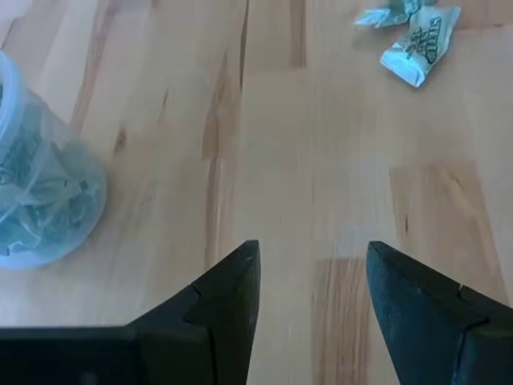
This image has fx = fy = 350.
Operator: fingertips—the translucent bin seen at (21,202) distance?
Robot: 5.5 inches
